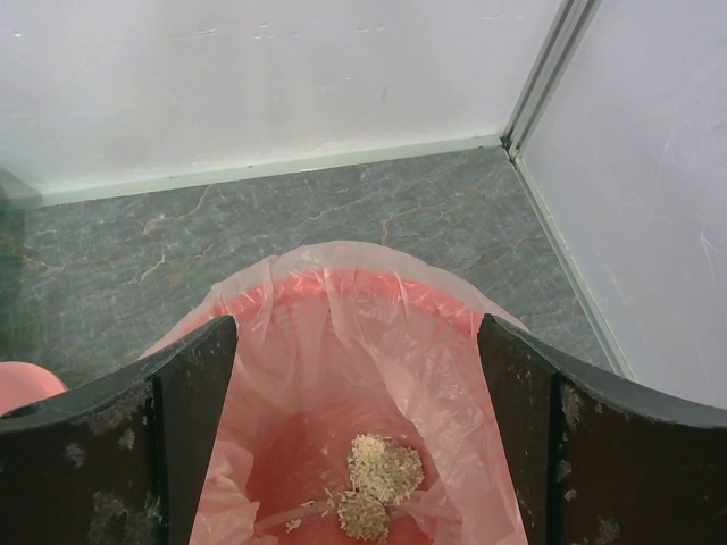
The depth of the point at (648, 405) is 74 millimetres.
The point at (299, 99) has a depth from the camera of 546 millimetres.
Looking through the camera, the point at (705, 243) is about 415 millimetres away.
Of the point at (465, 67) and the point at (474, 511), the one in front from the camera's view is the point at (474, 511).
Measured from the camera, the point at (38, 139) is 512 millimetres away.
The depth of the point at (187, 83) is 495 millimetres.
